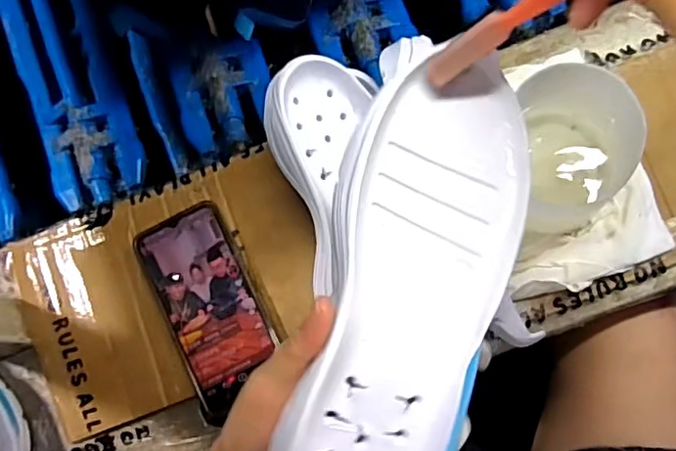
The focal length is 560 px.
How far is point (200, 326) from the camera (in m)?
0.449
